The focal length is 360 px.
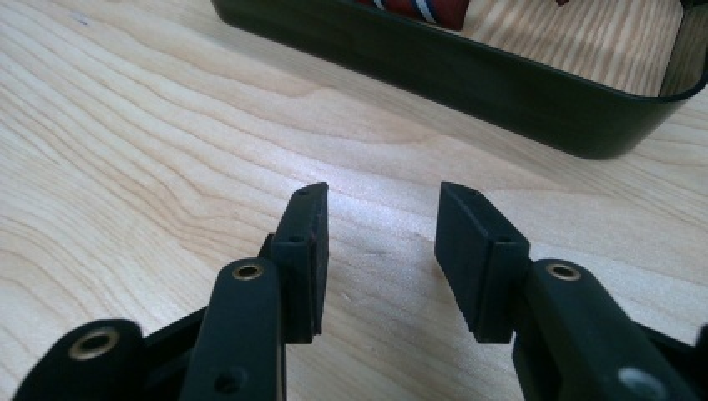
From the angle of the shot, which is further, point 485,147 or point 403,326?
point 485,147

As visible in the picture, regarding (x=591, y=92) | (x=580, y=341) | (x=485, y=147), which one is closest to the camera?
(x=580, y=341)

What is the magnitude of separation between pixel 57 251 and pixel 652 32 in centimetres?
23.4

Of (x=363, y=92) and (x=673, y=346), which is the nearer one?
(x=673, y=346)

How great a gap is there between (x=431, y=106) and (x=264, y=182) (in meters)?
0.071

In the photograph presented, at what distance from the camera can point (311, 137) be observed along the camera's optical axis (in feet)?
0.456

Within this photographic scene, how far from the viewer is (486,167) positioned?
128mm

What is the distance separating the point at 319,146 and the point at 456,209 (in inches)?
2.61

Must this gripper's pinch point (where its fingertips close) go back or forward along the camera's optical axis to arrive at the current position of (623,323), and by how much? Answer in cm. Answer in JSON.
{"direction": "back", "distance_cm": 5.7}

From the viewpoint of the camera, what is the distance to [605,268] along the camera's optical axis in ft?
0.356

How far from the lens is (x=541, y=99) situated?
0.115m

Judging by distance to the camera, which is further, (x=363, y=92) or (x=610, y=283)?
(x=363, y=92)

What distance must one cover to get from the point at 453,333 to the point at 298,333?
0.049 meters

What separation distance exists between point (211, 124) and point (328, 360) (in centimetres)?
10.1

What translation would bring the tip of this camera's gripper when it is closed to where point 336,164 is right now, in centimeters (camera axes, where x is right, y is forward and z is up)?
(-1.5, 2.0, 1.9)

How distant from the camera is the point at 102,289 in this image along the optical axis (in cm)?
11.6

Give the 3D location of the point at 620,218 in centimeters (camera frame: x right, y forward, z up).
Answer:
(8.6, 11.5, -0.6)

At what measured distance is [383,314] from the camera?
4.19 inches

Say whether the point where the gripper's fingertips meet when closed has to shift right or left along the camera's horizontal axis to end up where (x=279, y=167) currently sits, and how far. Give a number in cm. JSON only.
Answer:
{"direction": "left", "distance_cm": 3.6}

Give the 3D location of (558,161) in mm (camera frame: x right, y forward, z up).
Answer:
(72, 127, 14)

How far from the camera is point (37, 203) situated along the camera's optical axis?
13.4cm

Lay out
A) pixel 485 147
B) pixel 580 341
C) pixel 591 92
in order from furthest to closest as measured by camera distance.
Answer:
pixel 485 147 → pixel 591 92 → pixel 580 341

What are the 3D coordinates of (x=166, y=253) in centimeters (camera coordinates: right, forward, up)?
(-6.2, 12.1, -1.8)

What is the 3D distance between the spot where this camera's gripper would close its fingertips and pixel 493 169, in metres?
0.046

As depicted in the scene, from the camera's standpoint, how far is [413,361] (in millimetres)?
100

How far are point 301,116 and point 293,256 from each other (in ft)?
0.282

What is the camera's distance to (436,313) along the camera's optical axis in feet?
0.346
